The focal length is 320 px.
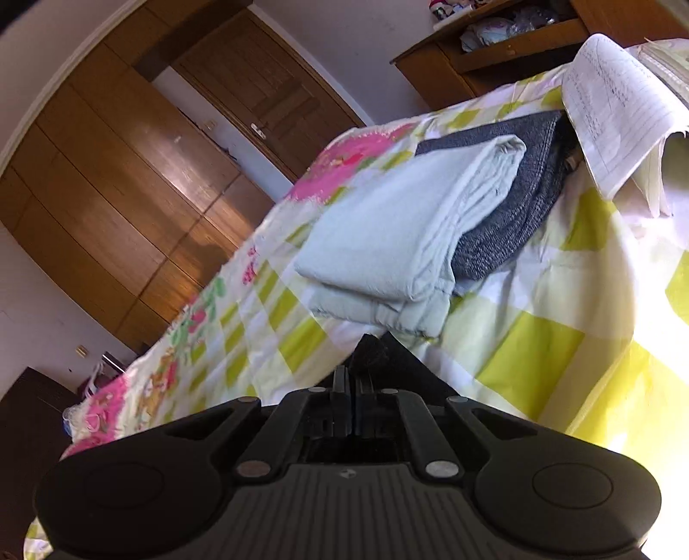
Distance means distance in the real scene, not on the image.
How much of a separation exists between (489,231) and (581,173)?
4.51 inches

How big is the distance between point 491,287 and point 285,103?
300.3 cm

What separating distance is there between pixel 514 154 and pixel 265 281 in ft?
1.608

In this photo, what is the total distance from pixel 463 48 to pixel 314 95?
83.92 inches

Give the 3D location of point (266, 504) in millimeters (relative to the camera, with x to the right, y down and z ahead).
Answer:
(-13, 35, 45)

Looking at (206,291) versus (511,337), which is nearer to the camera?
(511,337)

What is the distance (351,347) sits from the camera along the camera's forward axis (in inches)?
11.92

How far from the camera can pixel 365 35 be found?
5.687ft

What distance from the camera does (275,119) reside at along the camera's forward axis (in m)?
2.575

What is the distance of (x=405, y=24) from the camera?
1.389 metres

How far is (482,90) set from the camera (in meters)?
0.996

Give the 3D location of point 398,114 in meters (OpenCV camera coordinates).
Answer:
(0.455, -1.548, 2.392)

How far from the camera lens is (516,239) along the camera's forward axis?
0.741 feet

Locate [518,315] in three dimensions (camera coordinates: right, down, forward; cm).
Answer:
(11.7, 1.3, 19.5)

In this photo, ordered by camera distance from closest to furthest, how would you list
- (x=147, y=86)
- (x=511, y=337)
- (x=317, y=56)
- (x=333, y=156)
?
(x=511, y=337), (x=333, y=156), (x=147, y=86), (x=317, y=56)

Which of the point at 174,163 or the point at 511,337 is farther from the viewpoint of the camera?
the point at 174,163

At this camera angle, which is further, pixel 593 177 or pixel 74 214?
pixel 74 214

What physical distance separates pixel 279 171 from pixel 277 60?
1.135 metres

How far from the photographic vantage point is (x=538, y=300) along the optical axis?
0.187 m

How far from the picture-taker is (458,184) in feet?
0.703

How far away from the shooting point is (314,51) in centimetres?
234.9

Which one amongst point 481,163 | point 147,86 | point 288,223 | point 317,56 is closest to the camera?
point 481,163

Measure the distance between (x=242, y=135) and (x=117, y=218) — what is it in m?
1.316
